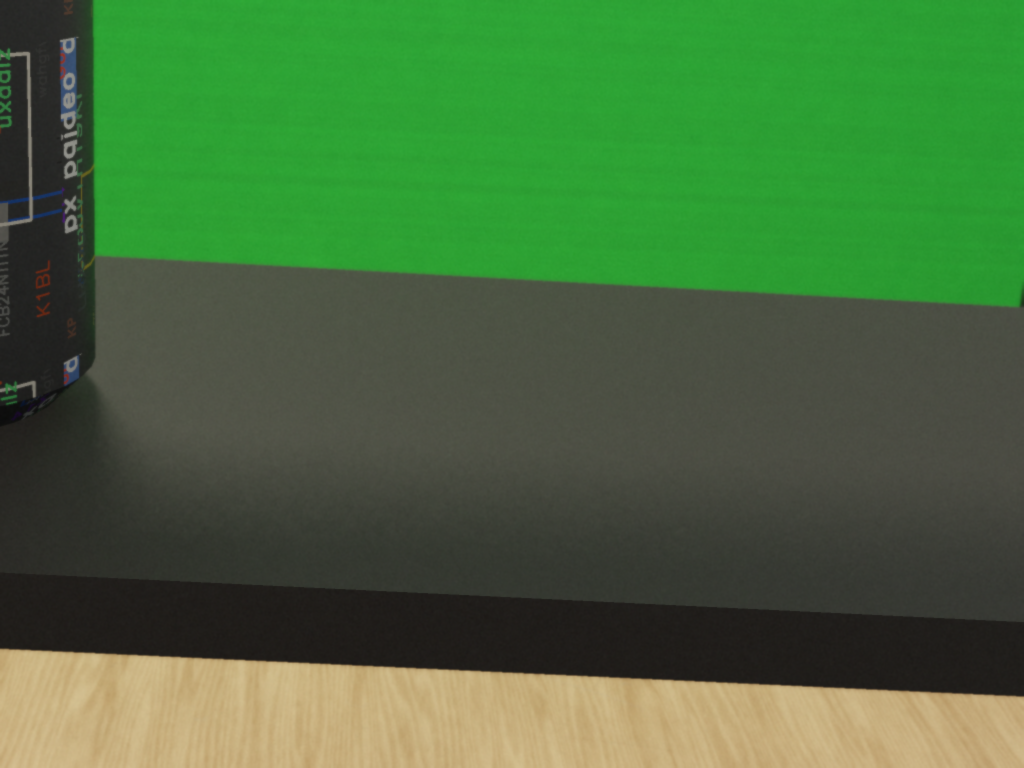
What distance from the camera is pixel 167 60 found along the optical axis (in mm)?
941

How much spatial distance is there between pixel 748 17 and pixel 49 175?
2.391 ft

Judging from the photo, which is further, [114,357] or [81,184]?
[114,357]

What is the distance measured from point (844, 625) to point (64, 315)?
0.14m

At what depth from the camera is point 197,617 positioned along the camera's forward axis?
9.42 inches

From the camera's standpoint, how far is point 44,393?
11.46 inches

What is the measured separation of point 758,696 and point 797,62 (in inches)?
13.99

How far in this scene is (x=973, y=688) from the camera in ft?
0.80

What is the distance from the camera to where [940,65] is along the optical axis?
0.98 meters

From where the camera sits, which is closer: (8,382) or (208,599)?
(208,599)

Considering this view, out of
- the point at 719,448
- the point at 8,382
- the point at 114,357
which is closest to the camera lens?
the point at 8,382

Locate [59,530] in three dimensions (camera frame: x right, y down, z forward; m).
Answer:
(-0.064, 0.021, 0.252)

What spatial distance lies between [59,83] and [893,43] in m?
0.76

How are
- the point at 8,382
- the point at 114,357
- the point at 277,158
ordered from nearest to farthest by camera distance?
the point at 8,382 → the point at 114,357 → the point at 277,158

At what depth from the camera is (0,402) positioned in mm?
284

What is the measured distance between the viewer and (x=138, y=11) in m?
0.93

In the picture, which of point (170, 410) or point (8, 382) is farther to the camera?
point (170, 410)

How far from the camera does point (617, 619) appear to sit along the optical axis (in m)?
0.24

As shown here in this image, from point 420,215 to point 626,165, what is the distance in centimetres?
11.7

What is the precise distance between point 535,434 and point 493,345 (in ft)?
0.18

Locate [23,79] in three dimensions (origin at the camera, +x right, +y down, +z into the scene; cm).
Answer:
(-7.5, -4.7, 27.3)

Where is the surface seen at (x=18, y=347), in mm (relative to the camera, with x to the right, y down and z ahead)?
(-79, -6, 284)

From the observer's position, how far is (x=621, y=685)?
83.0 centimetres
